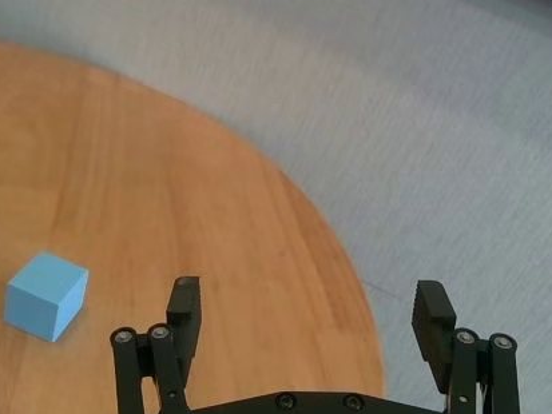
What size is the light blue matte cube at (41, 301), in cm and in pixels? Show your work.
Real span ≈ 4.1 cm
Edge pixels: (28, 332), (61, 259)
Span in pixels = sqrt((61 - 28)^2 + (332 - 259)^2) = 80 px
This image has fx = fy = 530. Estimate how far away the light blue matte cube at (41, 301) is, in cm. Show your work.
Depth = focal length * real span / span in pixels = 530 * 4.1 / 80 = 27.2 cm
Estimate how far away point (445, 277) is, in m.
0.581
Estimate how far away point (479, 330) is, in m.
0.595
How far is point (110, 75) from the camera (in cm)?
58.4
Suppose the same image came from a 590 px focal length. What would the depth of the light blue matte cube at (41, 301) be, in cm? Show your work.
Depth = focal length * real span / span in pixels = 590 * 4.1 / 80 = 30.2 cm
